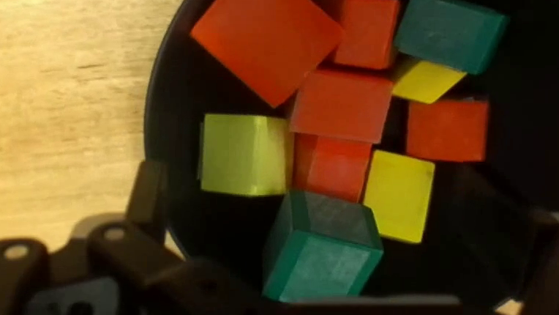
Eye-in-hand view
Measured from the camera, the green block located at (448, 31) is 21cm away.
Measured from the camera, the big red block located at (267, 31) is 21cm away.
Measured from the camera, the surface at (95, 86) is 25cm away.
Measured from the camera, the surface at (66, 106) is 25cm away.
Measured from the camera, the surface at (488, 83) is 25cm away.
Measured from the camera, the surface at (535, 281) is 10cm away.
